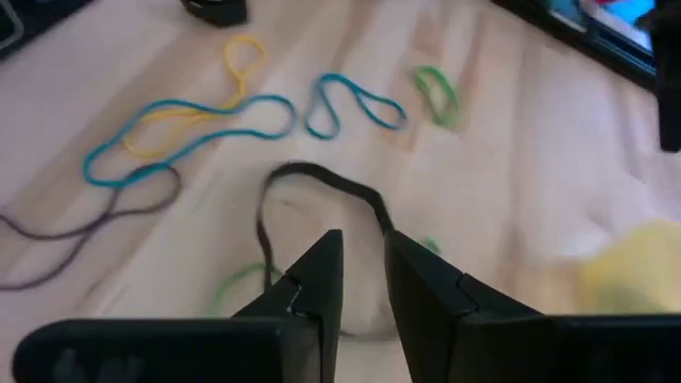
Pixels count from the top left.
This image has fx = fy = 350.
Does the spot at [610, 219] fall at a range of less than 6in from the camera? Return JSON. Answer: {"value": false}
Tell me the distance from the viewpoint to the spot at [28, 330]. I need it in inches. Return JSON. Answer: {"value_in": 6.3}
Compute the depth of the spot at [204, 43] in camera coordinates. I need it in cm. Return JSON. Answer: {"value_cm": 27.5}
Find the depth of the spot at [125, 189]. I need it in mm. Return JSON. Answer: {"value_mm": 203}
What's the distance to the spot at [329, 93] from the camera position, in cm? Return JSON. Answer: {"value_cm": 29.3}
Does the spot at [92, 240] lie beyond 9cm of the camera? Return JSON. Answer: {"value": true}
